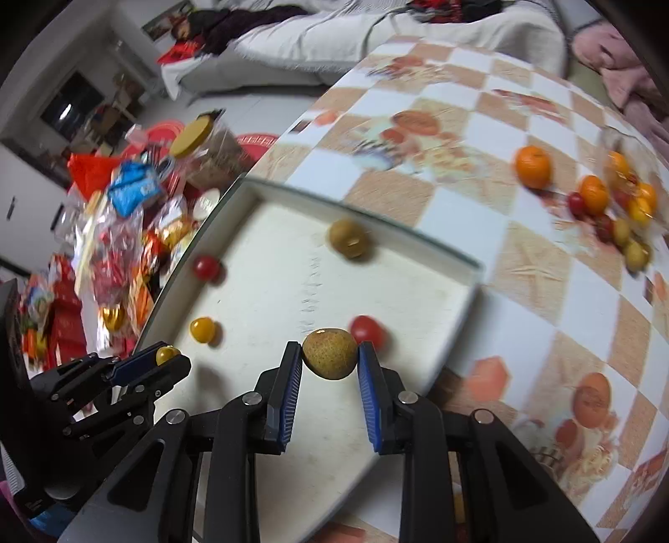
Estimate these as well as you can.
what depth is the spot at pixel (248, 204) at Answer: approximately 9.1 inches
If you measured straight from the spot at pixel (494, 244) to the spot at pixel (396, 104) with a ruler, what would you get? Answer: approximately 7.7 inches
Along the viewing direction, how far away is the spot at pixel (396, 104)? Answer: approximately 9.1 inches
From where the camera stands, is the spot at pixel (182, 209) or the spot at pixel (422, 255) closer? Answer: the spot at pixel (422, 255)
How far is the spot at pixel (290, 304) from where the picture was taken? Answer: approximately 7.4 inches
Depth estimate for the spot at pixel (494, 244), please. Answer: approximately 6.3 inches
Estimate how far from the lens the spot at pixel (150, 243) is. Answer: approximately 16.7 inches
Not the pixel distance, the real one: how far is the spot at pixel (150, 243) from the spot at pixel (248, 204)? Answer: approximately 13.4 inches
